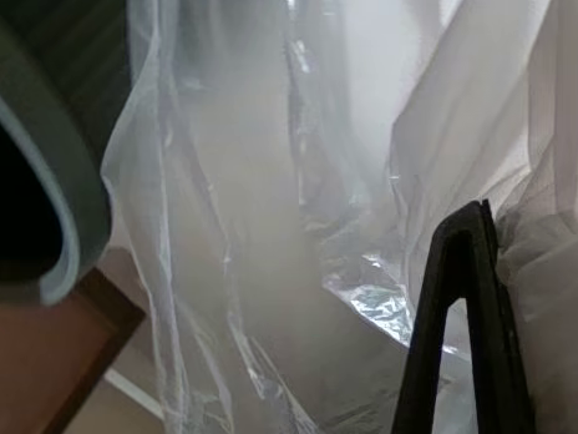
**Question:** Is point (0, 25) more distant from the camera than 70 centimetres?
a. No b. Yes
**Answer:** a

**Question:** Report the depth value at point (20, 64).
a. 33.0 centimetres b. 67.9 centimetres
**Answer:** a

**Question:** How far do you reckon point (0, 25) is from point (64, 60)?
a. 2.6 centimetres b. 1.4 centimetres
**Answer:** a

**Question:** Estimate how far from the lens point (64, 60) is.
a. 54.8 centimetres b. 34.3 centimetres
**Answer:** b

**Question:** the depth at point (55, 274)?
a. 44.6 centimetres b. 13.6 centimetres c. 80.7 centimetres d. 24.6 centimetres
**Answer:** a

